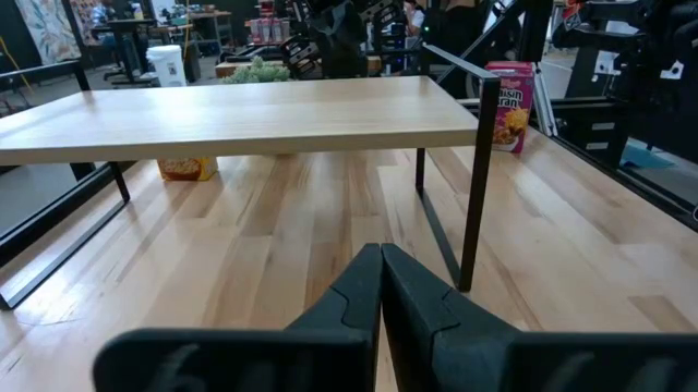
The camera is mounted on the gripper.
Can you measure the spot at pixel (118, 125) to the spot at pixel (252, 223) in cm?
roughly 18.1 cm
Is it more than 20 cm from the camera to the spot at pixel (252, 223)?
yes
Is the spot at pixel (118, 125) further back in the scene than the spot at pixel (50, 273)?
no
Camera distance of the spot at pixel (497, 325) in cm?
roughly 5.9 cm
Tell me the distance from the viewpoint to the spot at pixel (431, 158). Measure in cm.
roughly 58.1 cm
